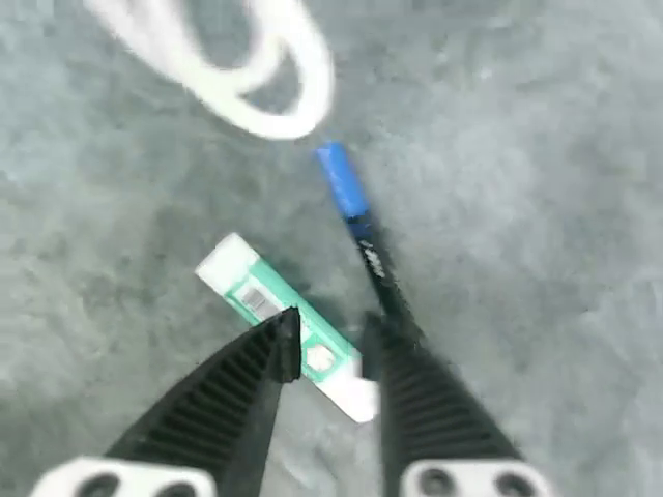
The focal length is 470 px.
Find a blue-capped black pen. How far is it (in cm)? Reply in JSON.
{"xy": [339, 171], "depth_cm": 16.5}
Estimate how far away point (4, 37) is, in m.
0.160
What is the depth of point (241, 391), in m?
0.100
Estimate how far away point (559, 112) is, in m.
0.169
